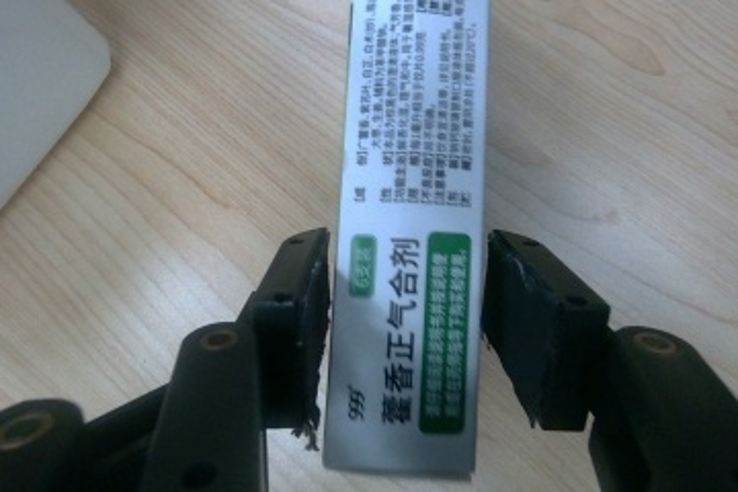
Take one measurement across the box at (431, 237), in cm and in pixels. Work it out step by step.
Real size: about 2.7 cm
Opposite edges: (336, 232), (483, 240)
Size in the image = sqrt((483 - 336)^2 + (240 - 232)^2) = 147 px
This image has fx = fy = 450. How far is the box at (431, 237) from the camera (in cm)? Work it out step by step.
Distance from the camera = focal length * real size / size in the image = 450 * 2.7 / 147 = 8.3 cm
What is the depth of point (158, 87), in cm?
18.8
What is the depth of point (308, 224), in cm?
18.0
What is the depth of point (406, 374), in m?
0.081
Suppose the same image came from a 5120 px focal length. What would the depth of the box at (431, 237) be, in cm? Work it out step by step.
Distance from the camera = focal length * real size / size in the image = 5120 * 2.7 / 147 = 94.0 cm
